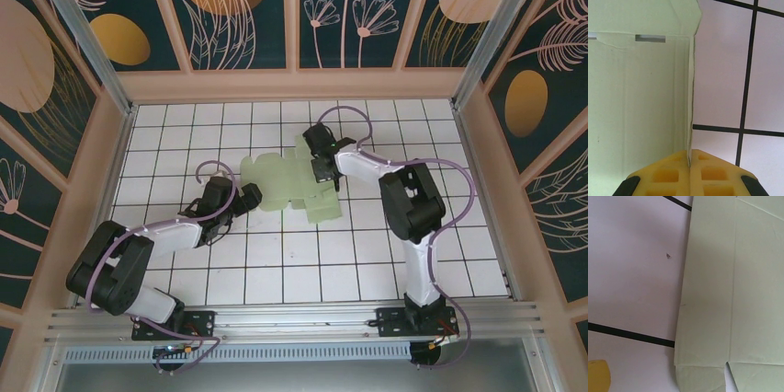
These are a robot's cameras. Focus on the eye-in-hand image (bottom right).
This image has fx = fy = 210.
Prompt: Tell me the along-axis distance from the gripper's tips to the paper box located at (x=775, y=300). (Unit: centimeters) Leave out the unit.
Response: 9.6

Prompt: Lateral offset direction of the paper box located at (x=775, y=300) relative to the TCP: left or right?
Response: right

